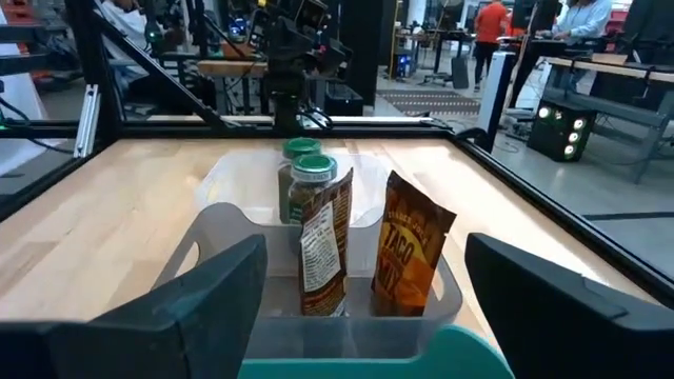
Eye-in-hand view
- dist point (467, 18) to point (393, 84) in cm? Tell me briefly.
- It comes to 136 centimetres.
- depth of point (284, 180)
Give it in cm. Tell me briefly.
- Its depth is about 36 centimetres.
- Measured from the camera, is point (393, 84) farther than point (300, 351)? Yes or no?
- Yes.
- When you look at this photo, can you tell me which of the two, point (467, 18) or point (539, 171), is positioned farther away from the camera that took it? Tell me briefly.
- That's point (467, 18).
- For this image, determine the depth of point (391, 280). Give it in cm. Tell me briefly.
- It's roughly 28 centimetres from the lens.
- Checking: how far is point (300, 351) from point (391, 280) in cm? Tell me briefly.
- They're about 10 centimetres apart.
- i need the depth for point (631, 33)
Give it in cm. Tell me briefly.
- It's 306 centimetres away.
